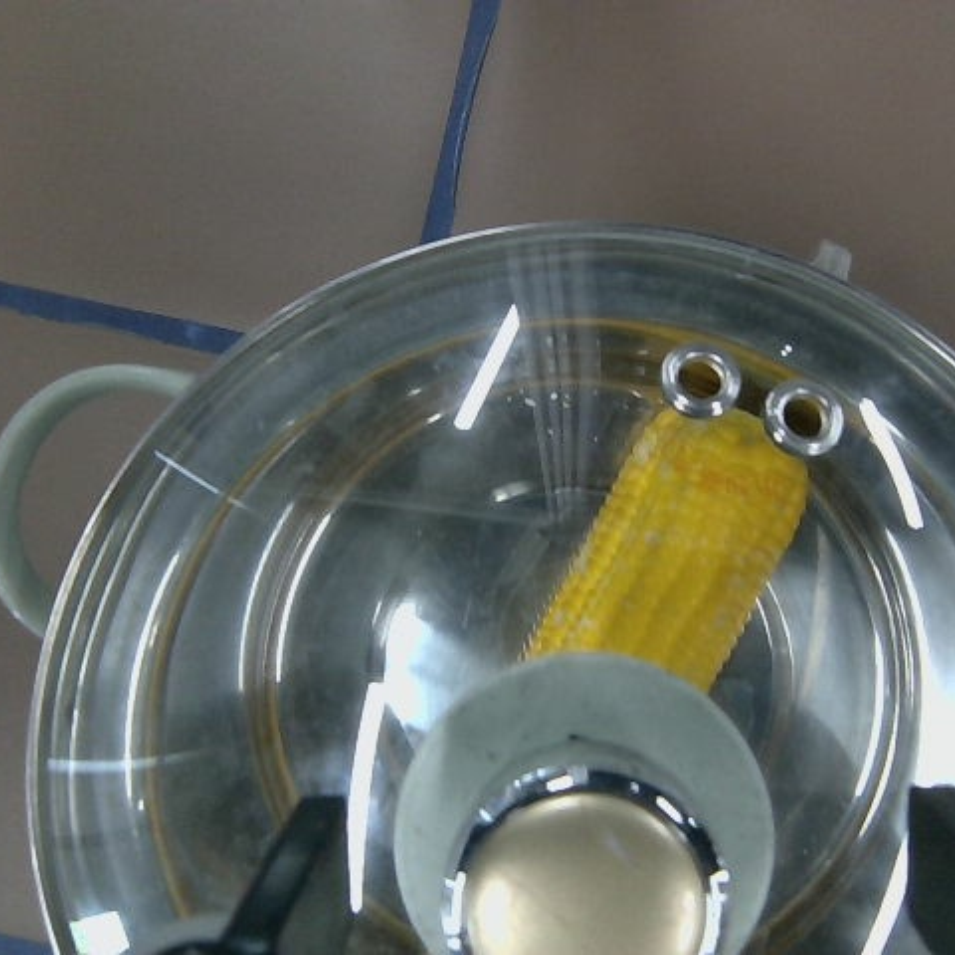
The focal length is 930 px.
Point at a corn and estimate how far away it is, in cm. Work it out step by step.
Position in the image: (697, 522)
Edge pixels: (599, 515), (755, 598)
Apparent size = sqrt((755 - 599)^2 + (598 - 515)^2) = 177 px
Real size: about 4.7 cm
Depth = focal length * real size / apparent size = 930 * 4.7 / 177 = 24.7 cm
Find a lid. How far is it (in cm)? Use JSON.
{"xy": [325, 556], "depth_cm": 27.5}
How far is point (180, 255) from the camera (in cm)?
33.9
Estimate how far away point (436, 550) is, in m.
0.294
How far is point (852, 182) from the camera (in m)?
0.334
